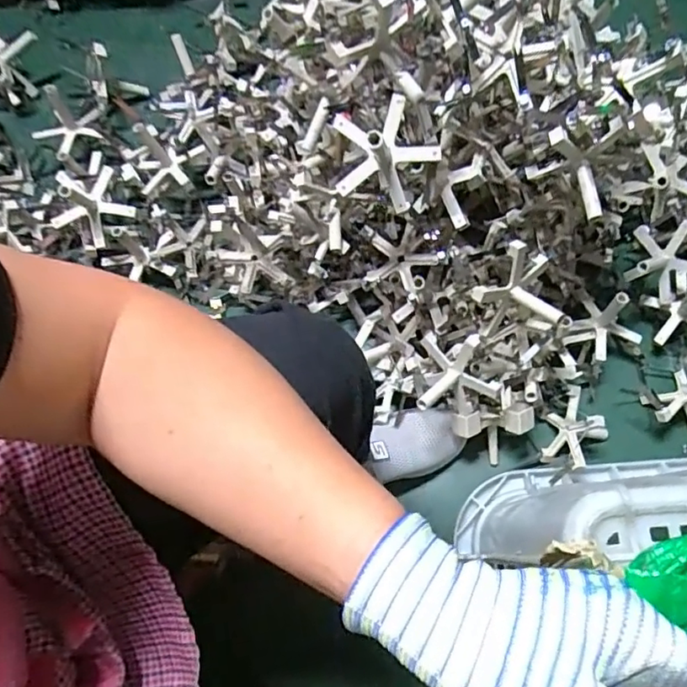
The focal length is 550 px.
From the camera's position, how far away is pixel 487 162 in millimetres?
577

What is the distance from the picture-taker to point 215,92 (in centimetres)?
90.6

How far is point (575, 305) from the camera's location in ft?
2.429

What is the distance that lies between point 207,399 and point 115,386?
41mm

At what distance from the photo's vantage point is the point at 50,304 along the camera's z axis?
0.265 meters

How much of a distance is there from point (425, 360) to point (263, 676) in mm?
437

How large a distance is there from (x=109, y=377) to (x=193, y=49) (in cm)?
94.3

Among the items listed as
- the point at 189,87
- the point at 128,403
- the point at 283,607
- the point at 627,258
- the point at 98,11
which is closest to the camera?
the point at 128,403

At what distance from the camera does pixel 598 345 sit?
695mm

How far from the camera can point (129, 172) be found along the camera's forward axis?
901 mm

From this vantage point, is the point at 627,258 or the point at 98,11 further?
the point at 98,11

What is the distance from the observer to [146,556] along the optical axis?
0.358 m

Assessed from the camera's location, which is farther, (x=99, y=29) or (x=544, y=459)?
(x=99, y=29)

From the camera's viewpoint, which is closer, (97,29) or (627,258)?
(627,258)

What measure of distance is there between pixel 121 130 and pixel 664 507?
0.998 metres

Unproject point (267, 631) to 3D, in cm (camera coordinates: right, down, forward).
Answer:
(-9.1, 36.0, 67.7)

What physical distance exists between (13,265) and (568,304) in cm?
67.0

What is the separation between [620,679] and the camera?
0.181 metres

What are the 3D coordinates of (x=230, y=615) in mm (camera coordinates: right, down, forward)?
(-135, 339, 681)

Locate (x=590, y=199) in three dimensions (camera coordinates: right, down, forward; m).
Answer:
(0.253, -0.145, 0.543)

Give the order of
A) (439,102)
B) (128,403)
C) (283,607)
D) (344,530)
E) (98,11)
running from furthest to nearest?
(98,11)
(283,607)
(439,102)
(128,403)
(344,530)

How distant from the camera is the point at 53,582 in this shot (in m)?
0.356

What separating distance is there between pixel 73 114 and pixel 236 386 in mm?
896
